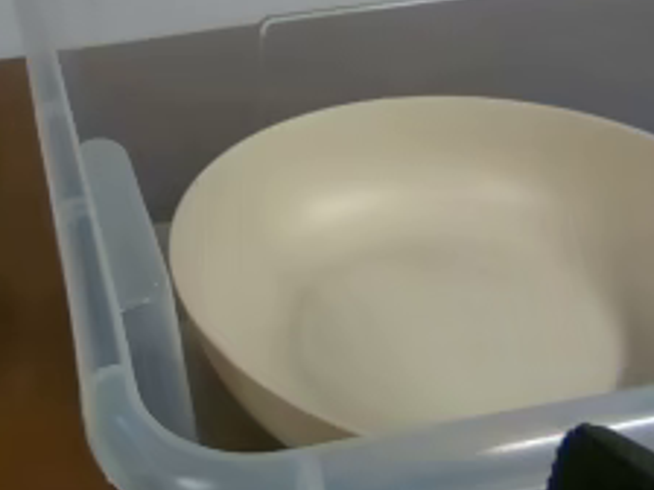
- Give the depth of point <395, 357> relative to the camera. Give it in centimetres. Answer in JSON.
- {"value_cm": 33.4}
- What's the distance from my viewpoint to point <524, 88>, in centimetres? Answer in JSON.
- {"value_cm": 45.0}
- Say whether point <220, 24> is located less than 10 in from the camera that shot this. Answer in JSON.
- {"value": false}
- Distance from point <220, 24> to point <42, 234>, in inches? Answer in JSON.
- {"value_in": 5.2}
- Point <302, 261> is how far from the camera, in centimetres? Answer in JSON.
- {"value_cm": 37.0}
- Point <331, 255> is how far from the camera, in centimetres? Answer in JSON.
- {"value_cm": 37.6}
